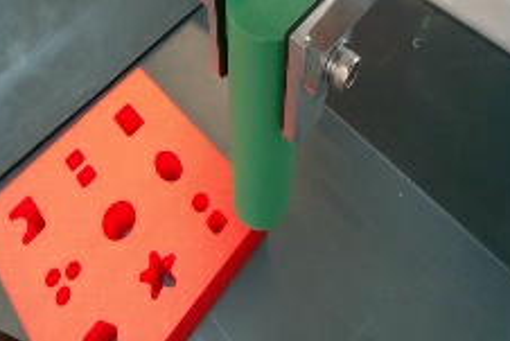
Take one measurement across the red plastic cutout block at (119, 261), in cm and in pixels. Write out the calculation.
True size ≈ 23.1 cm
Edge pixels: (31, 166), (187, 335)
Size in the image = √((187 - 31)² + (335 - 166)²) = 230 px
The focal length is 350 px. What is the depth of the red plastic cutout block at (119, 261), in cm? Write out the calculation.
Distance = focal length · true size / size in the image = 350 · 23.1 / 230 = 35.2 cm
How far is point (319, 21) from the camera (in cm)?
11.4
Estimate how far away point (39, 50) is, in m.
0.466
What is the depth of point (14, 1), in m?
0.454
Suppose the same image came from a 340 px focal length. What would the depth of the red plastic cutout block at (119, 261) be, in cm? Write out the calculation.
Distance = focal length · true size / size in the image = 340 · 23.1 / 230 = 34.1 cm
